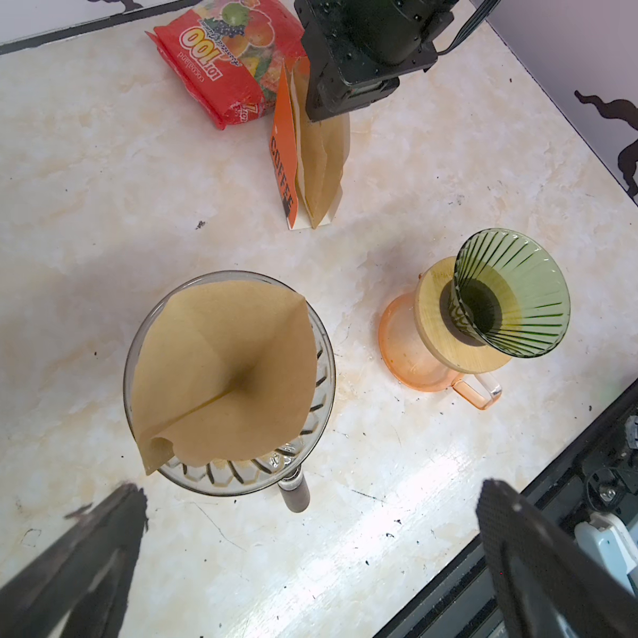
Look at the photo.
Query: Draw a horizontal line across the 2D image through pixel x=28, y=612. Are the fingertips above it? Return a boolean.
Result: True.
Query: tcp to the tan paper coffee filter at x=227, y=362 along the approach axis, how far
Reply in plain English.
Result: The fingertips would draw level with the tan paper coffee filter at x=227, y=362 after a forward move of 13.5 centimetres.
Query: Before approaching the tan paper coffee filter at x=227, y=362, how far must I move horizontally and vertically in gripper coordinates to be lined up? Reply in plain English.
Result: To center the tan paper coffee filter at x=227, y=362 on the tool axis, the gripper moves 5.2 centimetres left and 5.1 centimetres down.
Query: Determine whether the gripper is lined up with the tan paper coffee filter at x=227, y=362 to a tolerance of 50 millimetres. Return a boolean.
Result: False
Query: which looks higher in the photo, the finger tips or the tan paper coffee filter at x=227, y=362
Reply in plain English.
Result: In the photo, the tan paper coffee filter at x=227, y=362 appears higher than the finger tips.
